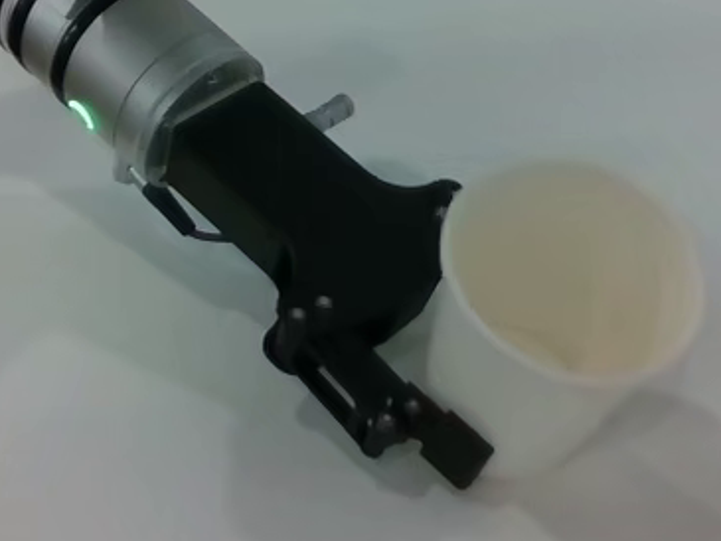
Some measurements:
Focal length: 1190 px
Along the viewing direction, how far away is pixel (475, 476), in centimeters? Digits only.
36.4

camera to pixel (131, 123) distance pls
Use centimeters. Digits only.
37.1

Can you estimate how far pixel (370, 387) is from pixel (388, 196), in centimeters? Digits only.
6.1

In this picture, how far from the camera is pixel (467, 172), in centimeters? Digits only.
53.1

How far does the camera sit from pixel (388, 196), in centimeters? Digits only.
36.7

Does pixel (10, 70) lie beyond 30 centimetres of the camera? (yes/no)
Yes

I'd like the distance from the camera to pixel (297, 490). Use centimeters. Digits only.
39.2

